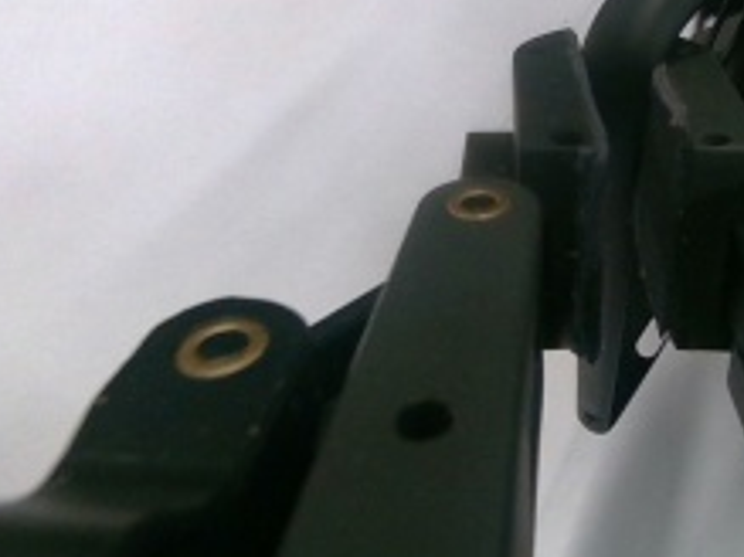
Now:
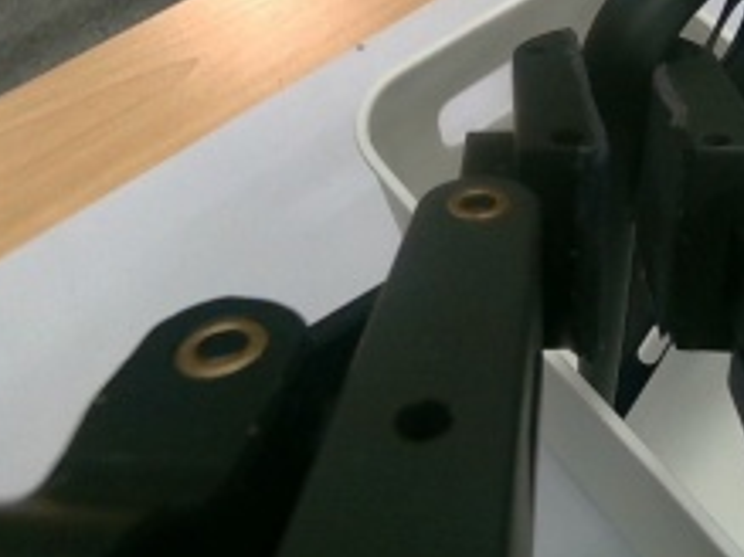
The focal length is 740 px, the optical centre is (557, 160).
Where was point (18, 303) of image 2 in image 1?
out of view
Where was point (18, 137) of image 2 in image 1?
out of view
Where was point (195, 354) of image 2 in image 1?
on the gripper
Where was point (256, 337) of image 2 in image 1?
on the gripper
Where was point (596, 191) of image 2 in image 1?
on the gripper
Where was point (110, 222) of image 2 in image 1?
out of view
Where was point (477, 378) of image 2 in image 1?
on the gripper
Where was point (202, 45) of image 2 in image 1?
out of view
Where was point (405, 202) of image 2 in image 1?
out of view
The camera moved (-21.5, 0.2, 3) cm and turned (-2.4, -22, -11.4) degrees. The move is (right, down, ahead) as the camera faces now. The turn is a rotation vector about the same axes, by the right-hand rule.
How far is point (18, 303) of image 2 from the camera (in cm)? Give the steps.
Match in image 1: out of view, so can't triangulate
Depth by eye ≈ 25.0 cm
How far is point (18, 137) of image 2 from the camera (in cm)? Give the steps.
Match in image 1: out of view, so can't triangulate
Depth by eye ≈ 31.4 cm
